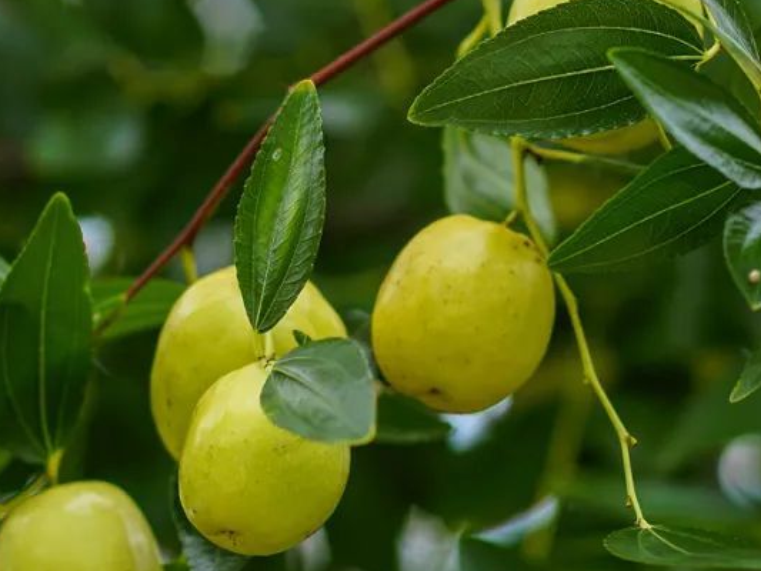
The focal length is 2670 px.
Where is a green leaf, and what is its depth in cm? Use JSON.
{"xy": [556, 69], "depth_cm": 37.6}
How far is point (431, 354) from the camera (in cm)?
39.7
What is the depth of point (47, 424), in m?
0.421
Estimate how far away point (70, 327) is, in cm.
41.4
